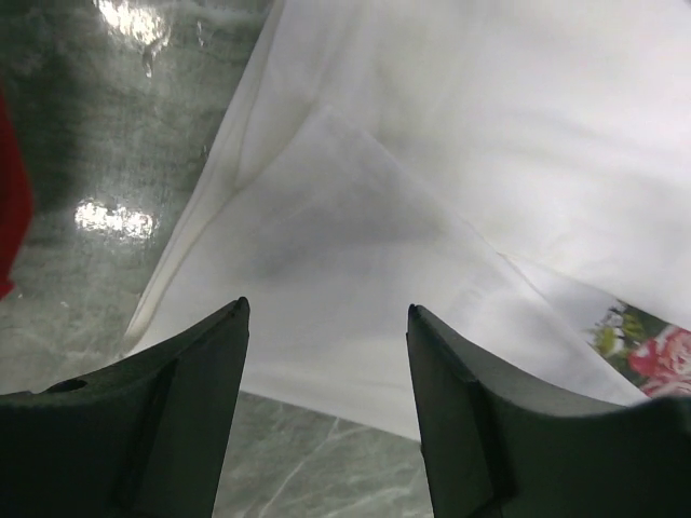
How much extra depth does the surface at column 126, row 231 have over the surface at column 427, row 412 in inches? 1.8 inches
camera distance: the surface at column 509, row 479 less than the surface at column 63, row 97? Yes
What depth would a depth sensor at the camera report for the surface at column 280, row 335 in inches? 8.0 inches
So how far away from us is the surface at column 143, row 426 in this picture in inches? 2.9 inches
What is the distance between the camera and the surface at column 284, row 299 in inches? 7.7 inches
